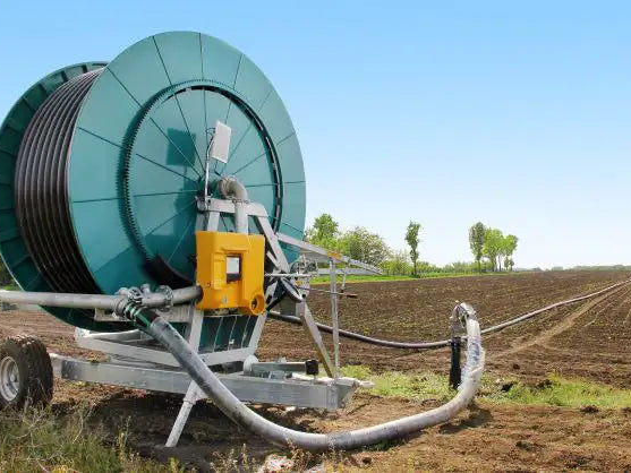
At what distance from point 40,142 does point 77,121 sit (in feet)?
3.38

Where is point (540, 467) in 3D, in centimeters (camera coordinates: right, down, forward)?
(184, 189, 539)

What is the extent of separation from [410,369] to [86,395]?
17.1ft

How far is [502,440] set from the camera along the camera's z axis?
615 centimetres

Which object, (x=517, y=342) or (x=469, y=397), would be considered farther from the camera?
(x=517, y=342)

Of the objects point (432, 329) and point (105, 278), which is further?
point (432, 329)

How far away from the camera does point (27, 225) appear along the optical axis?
7025mm

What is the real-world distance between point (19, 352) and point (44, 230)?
5.24 ft

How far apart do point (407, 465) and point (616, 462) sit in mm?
1752

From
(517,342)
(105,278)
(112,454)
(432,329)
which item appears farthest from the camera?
(432,329)

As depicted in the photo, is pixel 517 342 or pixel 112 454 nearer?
pixel 112 454

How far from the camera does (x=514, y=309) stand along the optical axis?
26508mm

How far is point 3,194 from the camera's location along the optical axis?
743cm

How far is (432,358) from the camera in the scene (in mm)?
12321

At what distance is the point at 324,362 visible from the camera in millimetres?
8124

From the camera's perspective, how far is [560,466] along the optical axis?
213 inches

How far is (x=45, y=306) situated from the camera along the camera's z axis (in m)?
7.15

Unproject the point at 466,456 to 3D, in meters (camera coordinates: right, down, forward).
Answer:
(1.30, 1.90, 5.69)

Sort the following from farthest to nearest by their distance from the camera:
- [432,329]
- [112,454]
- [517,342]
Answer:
[432,329], [517,342], [112,454]

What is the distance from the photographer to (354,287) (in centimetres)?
4451

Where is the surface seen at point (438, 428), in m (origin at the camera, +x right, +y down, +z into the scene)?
(1.27, 1.97, 6.78)

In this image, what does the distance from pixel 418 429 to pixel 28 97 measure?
5.75m

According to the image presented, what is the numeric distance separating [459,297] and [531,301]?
182 inches
